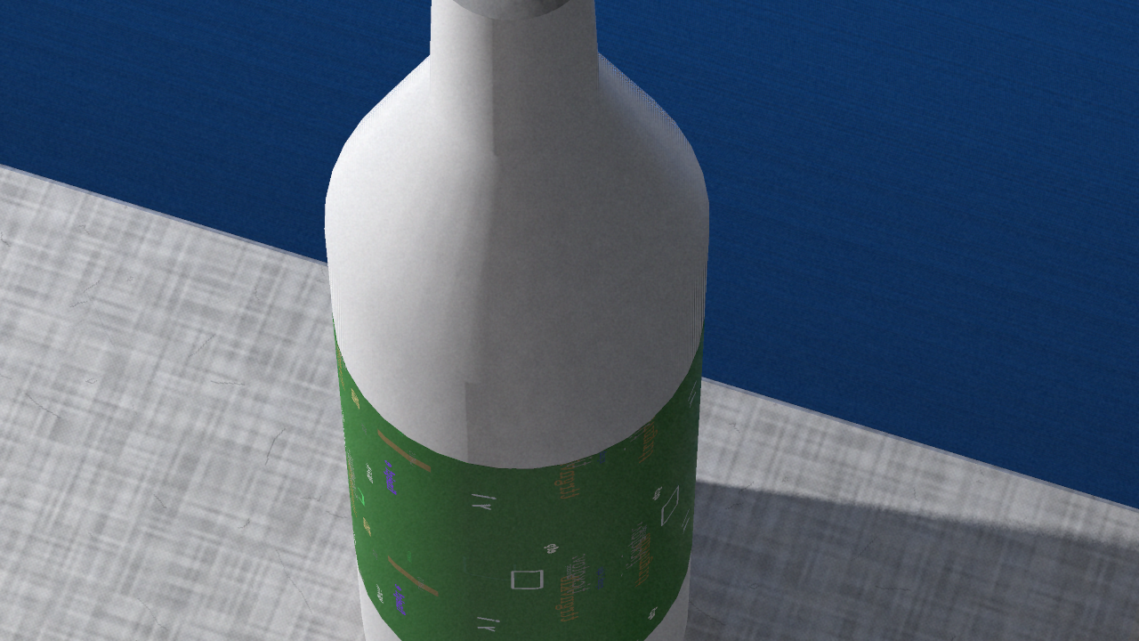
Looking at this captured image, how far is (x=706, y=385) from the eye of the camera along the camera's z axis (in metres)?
1.102

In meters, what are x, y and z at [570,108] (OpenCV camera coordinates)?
(0.000, -0.039, 0.851)

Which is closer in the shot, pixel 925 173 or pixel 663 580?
pixel 663 580

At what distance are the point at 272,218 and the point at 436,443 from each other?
97.9 centimetres

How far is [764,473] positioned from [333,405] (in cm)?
10.4

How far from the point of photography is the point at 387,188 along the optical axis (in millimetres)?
882

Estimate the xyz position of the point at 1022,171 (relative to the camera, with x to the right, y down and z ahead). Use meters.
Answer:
(0.163, -0.054, 1.663)

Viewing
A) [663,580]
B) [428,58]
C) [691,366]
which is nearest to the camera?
[428,58]

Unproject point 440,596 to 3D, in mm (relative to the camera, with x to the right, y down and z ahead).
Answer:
(-28, 59, 989)

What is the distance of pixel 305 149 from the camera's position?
183.2 cm

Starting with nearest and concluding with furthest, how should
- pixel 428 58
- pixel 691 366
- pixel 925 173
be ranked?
pixel 428 58 < pixel 691 366 < pixel 925 173

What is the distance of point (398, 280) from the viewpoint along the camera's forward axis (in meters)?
0.888

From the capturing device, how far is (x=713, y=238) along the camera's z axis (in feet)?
5.852

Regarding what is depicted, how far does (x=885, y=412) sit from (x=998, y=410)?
0.054 metres

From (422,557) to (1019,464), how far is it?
2.985ft

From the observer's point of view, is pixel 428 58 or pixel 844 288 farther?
pixel 844 288

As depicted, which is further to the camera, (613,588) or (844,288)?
(844,288)

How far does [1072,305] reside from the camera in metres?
1.735

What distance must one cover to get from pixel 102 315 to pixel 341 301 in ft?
0.698

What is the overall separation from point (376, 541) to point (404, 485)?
45 mm

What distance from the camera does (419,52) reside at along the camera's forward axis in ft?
5.691

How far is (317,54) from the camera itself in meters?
1.763

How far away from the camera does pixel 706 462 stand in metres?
1.092
